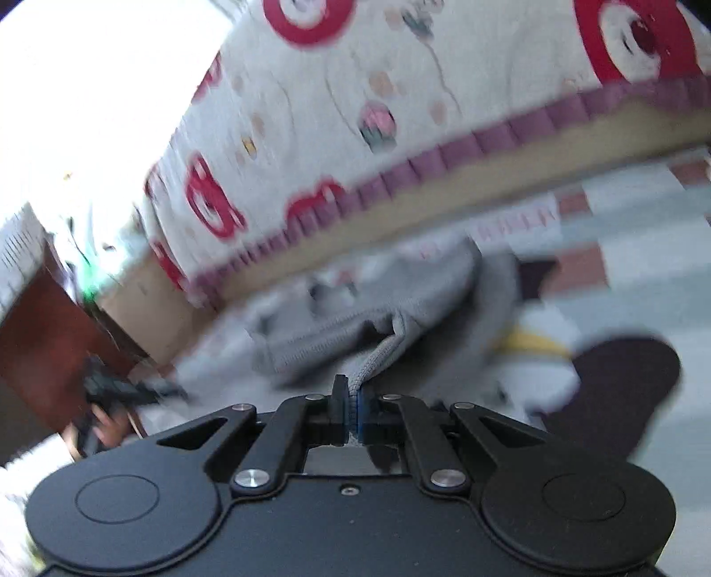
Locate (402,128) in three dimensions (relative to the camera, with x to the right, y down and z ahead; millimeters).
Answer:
(85, -285, 466)

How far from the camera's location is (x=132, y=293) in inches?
41.74

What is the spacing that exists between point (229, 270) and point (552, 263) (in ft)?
3.005

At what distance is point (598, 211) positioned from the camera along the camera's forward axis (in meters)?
0.303

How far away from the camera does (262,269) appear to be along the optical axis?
0.912 metres

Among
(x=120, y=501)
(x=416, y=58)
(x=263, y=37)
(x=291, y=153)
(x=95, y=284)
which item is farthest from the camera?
(x=95, y=284)

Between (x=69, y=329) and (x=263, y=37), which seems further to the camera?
(x=69, y=329)

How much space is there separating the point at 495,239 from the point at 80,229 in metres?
1.601

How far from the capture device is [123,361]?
2.864ft

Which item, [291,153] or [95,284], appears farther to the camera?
[95,284]

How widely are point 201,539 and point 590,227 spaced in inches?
16.33

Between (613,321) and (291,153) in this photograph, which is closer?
(613,321)

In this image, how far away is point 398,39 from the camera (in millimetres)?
357

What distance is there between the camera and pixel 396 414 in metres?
0.096

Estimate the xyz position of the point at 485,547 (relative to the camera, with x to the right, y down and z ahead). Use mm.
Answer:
(21, 38, 39)

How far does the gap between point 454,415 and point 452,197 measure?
503 millimetres

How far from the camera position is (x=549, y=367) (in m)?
0.230

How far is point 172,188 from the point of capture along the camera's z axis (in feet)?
2.869

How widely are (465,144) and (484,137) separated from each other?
0.107 ft

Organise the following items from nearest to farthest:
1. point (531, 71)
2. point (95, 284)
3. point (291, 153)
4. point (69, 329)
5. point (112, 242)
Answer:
point (531, 71) → point (291, 153) → point (69, 329) → point (95, 284) → point (112, 242)

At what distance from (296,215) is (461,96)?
43.6cm

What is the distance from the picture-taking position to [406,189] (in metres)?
0.547

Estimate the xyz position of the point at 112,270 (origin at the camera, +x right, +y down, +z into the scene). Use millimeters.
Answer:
(-904, -142, 1029)
